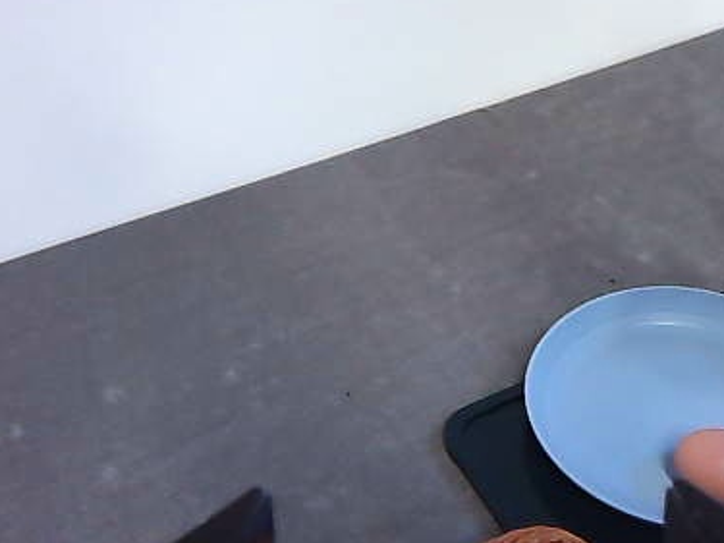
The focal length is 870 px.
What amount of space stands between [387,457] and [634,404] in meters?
0.172

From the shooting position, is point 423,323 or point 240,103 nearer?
point 423,323

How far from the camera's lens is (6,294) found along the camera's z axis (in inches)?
30.17

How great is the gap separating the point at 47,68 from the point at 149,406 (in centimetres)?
27.8

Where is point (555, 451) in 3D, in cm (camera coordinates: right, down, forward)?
(12.0, 11.3, 53.8)

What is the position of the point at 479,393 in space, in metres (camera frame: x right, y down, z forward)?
(0.083, 0.086, 0.612)

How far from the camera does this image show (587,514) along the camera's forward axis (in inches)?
20.45

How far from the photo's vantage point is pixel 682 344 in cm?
61.4

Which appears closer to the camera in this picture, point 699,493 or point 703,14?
point 699,493

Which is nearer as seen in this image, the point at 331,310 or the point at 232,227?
the point at 331,310

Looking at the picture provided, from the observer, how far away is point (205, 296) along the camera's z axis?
2.405 feet

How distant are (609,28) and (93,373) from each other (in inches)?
24.54

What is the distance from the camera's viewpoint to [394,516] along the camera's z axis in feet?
1.782

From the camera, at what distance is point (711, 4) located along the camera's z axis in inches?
38.18

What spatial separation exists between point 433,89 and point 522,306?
296 millimetres

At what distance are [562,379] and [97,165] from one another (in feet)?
1.436

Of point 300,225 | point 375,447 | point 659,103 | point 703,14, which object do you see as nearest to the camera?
point 375,447

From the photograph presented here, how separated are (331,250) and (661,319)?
0.938 ft

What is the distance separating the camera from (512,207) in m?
0.776

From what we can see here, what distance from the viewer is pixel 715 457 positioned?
509mm

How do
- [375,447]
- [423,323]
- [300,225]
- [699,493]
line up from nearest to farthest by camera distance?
[699,493]
[375,447]
[423,323]
[300,225]

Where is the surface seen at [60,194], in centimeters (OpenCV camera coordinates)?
(-25.0, -6.4, 78.7)

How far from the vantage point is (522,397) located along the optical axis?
60.0cm
